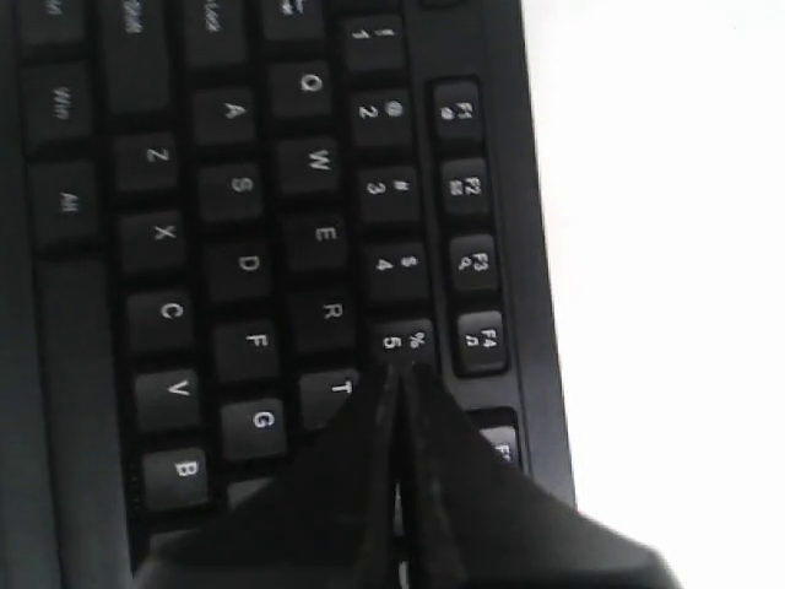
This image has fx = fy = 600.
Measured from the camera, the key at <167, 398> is 14.3 cm away.
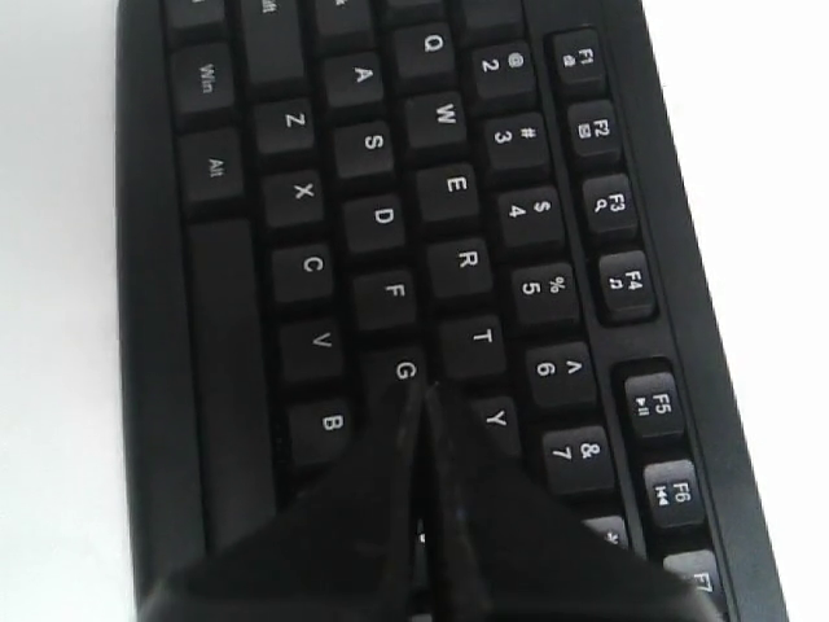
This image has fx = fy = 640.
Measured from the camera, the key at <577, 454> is 14.2 cm away.
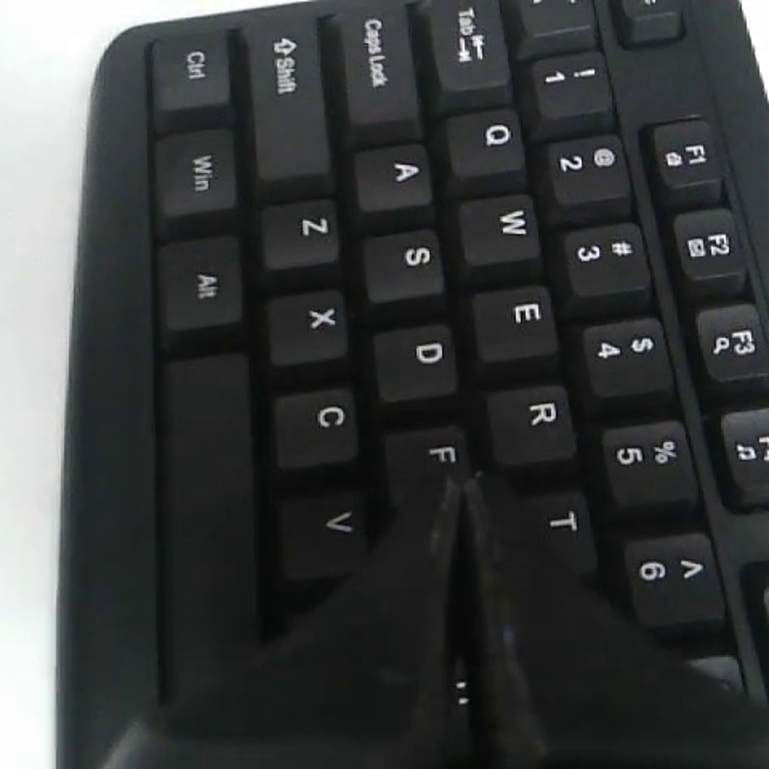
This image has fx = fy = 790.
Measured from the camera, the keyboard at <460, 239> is 14.9 cm away.
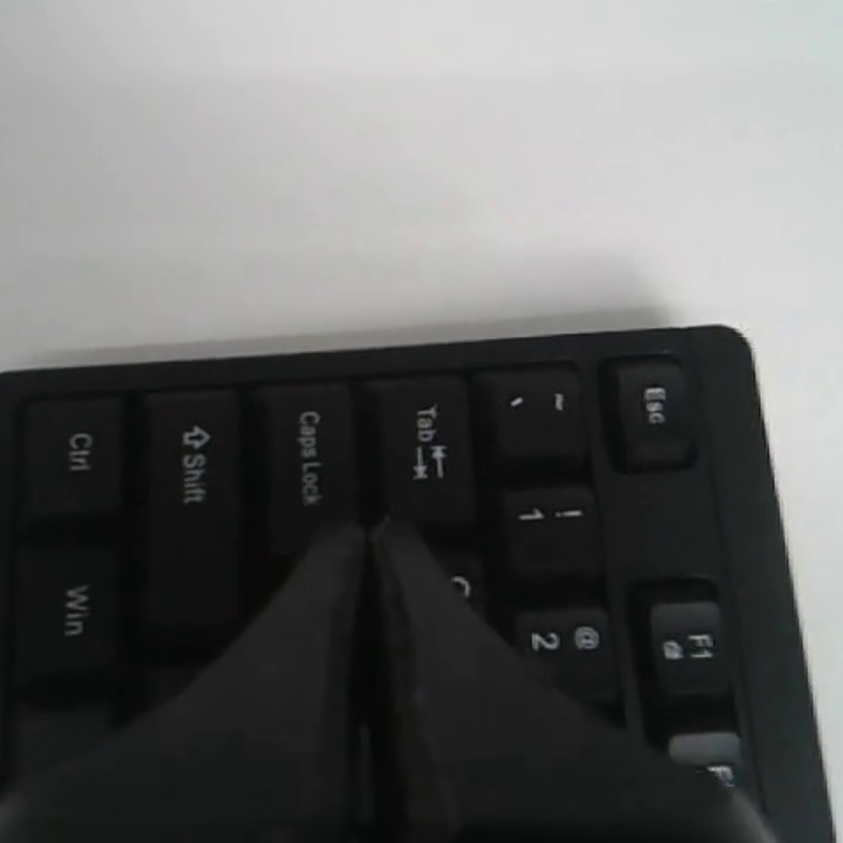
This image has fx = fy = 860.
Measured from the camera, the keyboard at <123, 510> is 13.9 cm away.
